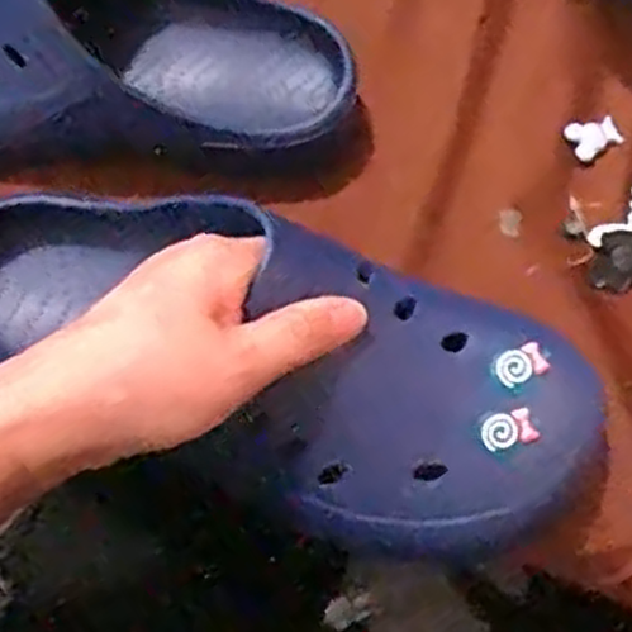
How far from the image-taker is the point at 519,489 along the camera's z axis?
38.4cm

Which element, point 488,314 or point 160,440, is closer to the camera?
point 160,440

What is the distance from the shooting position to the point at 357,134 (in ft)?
1.503

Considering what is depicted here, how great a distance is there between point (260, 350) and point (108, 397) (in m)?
0.054

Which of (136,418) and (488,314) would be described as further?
(488,314)

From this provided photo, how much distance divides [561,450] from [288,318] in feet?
0.407

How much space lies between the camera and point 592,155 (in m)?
0.471

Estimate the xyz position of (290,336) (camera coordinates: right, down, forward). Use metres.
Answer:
(-0.009, 0.007, 0.346)

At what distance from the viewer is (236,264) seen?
0.352 metres

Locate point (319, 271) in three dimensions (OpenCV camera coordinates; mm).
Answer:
(1, -17, 371)

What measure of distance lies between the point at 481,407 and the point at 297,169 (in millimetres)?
150

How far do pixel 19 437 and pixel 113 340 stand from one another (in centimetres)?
4.3

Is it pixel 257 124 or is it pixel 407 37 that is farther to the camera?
pixel 407 37

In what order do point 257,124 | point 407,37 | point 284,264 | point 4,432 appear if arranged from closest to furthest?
1. point 4,432
2. point 284,264
3. point 257,124
4. point 407,37

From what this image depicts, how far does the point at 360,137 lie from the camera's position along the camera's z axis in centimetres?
45.9

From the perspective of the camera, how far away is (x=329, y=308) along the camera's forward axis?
355mm

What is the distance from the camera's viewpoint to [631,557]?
0.418 metres

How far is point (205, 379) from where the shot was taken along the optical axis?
325mm

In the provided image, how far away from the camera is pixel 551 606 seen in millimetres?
395

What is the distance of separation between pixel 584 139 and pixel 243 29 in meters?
0.174

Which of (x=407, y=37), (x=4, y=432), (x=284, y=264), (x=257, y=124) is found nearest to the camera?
(x=4, y=432)

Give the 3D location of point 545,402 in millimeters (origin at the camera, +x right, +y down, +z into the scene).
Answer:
(91, 34, 382)

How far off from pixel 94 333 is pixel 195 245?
51 millimetres
